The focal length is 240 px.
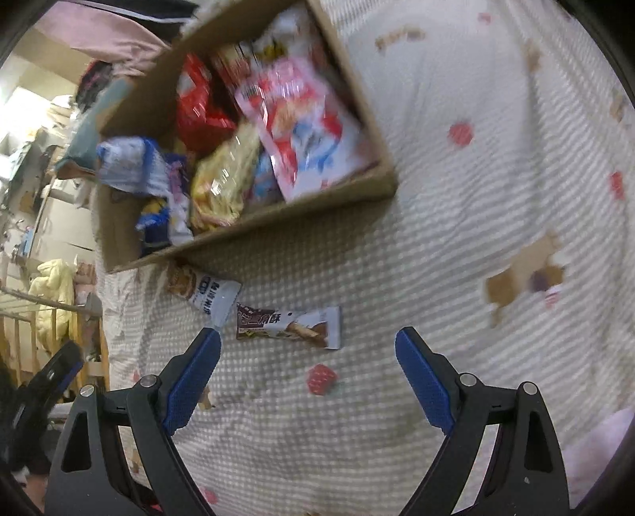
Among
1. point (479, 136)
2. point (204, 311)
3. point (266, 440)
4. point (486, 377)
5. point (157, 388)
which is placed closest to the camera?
point (157, 388)

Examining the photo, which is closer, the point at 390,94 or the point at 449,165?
the point at 449,165

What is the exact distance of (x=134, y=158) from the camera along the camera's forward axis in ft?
0.572

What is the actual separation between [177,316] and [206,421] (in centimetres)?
11.8

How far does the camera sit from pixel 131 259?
228mm

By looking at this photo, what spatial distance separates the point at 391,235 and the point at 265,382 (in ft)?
0.476

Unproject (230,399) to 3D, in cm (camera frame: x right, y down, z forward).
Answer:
(-6.9, 12.1, 18.7)

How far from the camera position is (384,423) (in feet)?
0.424

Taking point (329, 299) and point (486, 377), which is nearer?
point (486, 377)

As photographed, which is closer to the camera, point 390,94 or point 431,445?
point 431,445

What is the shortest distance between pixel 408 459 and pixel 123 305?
1.394 feet

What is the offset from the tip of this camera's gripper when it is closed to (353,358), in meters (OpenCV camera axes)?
(0.029, 0.025, 0.021)

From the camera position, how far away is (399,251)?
0.150m

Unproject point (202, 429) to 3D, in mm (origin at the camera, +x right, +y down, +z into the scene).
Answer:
(-108, 170, 192)

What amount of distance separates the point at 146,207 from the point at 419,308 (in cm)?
27.6

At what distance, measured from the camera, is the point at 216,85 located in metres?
0.163

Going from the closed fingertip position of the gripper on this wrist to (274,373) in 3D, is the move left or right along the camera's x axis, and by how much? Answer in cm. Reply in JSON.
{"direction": "left", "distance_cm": 2.6}

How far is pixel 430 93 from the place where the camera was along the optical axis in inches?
6.20

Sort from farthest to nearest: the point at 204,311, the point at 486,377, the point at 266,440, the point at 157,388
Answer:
1. the point at 204,311
2. the point at 266,440
3. the point at 486,377
4. the point at 157,388

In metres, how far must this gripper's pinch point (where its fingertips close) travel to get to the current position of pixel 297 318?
0.039

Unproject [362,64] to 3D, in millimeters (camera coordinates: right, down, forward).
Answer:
(61, -221, 200)

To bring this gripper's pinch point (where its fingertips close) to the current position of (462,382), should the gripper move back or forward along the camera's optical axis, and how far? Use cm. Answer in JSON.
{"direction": "back", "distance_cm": 6.3}

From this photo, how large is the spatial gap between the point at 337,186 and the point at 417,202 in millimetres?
74

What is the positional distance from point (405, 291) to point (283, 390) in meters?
0.114

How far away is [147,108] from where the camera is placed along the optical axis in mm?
193

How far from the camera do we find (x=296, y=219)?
7.57 inches

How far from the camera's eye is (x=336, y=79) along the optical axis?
0.143m
